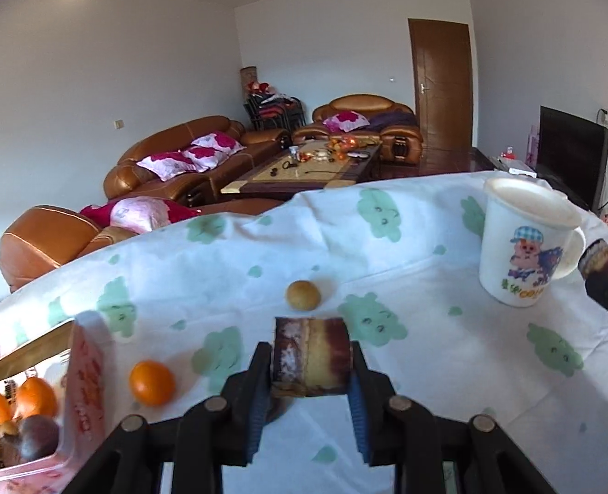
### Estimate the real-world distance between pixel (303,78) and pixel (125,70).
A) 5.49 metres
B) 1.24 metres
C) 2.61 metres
C) 2.61 metres

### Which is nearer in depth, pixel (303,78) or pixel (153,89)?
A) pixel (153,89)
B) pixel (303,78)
A) pixel (153,89)

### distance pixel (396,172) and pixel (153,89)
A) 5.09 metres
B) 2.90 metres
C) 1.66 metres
B) 2.90 metres

